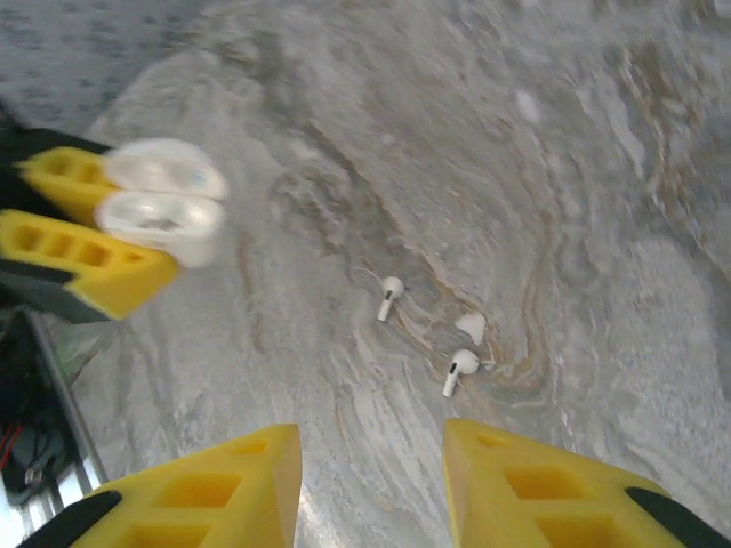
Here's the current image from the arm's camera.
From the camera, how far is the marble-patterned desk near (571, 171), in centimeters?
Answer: 31.3 centimeters
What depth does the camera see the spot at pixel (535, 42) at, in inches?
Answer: 14.2 inches
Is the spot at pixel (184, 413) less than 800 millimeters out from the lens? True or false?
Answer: true
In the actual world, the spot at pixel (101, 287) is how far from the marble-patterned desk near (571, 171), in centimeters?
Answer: 29.5 centimeters
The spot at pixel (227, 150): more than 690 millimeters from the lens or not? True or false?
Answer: false
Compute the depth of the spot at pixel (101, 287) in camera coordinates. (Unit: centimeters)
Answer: 17.0 centimeters
